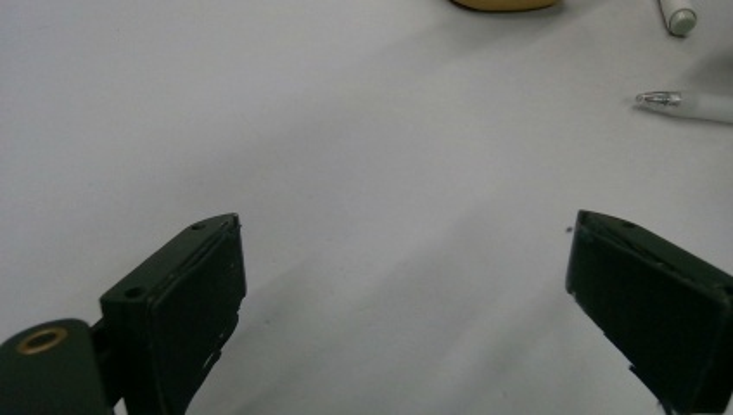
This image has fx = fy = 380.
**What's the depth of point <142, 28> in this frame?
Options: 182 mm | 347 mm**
182 mm

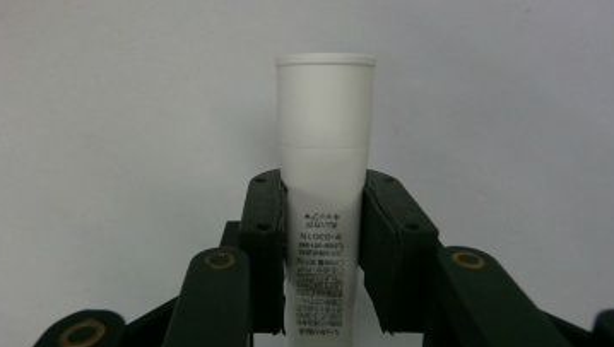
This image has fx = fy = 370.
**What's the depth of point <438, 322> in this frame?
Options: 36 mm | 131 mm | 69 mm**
69 mm

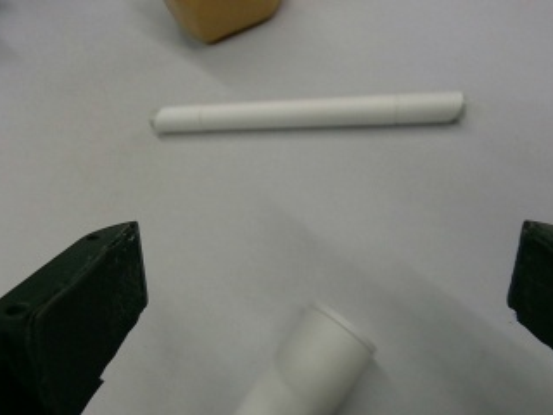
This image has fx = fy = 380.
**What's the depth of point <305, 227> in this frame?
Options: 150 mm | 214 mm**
150 mm

